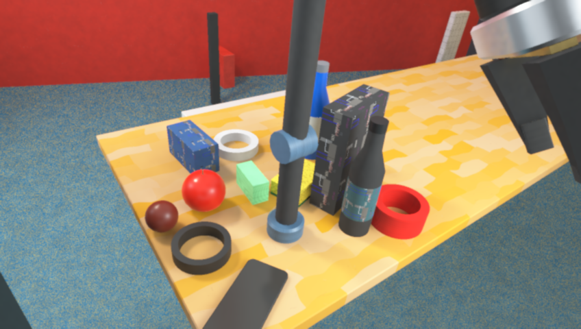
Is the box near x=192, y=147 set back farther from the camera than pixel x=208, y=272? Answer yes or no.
Yes.
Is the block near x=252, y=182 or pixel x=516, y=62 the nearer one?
Pixel x=516, y=62.
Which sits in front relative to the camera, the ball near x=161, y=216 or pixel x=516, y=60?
Pixel x=516, y=60.
